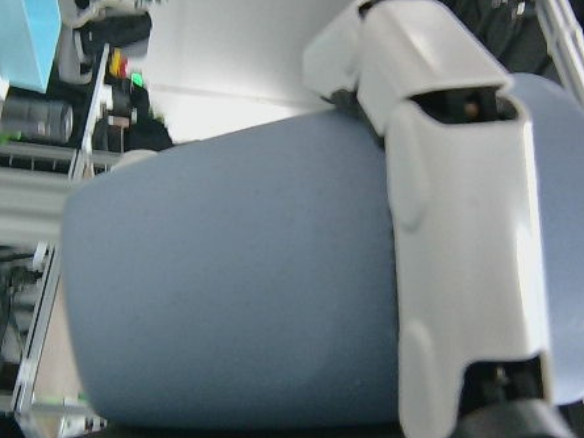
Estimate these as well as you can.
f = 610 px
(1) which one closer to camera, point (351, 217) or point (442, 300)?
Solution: Closer: point (442, 300)
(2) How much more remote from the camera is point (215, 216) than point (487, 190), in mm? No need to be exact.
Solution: Just about 24 millimetres.
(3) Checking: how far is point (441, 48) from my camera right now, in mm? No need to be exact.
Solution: It's roughly 98 millimetres from the lens.
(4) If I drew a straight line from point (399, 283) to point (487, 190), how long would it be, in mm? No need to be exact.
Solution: roughly 20 millimetres
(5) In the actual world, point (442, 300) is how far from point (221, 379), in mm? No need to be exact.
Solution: Close to 43 millimetres.
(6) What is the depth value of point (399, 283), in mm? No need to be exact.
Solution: 94 millimetres, roughly.
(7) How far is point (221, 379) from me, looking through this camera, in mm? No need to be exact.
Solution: Its depth is about 105 millimetres.
